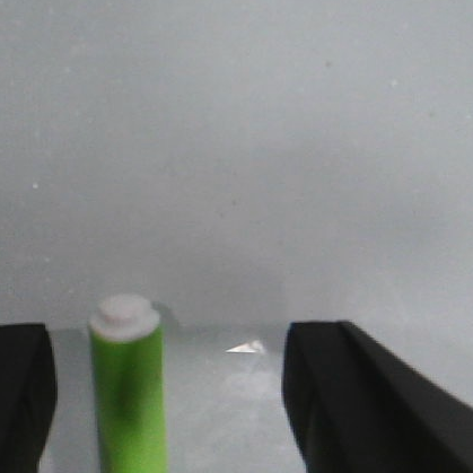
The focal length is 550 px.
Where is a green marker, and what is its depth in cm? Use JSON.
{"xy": [125, 327], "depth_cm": 11.8}
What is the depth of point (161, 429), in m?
0.128
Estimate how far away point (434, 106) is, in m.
0.119
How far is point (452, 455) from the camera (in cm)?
7.0
